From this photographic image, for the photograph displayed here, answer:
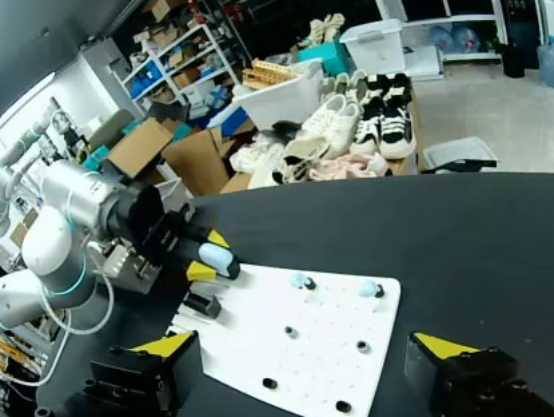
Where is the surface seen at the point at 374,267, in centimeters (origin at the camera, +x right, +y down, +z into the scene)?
(10.9, 6.6, 29.8)

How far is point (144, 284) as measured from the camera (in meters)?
0.469

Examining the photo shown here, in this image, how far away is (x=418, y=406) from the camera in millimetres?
172

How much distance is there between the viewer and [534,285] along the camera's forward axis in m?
0.182

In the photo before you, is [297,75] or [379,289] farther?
[297,75]

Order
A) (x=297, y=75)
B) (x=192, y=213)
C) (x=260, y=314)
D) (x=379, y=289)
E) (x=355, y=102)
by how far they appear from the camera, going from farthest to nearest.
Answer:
(x=297, y=75), (x=355, y=102), (x=192, y=213), (x=260, y=314), (x=379, y=289)

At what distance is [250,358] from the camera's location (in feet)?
0.911

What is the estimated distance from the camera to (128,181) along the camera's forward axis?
1327 mm

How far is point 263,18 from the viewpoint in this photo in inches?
126.36

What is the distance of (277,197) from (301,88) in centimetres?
80.8

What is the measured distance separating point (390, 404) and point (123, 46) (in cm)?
574.8

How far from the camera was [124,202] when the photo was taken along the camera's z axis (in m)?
0.327

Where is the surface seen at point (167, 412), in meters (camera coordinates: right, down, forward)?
(-0.034, 0.058, 0.062)

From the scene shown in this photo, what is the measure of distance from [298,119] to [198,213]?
0.832 meters

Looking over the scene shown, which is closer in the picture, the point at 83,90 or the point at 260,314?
the point at 260,314

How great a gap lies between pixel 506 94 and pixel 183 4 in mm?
3654

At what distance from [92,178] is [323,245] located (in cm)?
37.6

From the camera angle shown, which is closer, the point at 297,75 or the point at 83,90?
the point at 297,75

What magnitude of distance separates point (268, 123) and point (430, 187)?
43.09 inches

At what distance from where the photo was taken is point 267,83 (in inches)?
52.11

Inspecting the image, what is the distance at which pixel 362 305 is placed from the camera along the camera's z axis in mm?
265

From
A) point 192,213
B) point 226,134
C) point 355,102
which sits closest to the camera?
point 192,213

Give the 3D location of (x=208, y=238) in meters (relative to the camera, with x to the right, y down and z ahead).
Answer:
(-0.096, 0.041, 0.385)
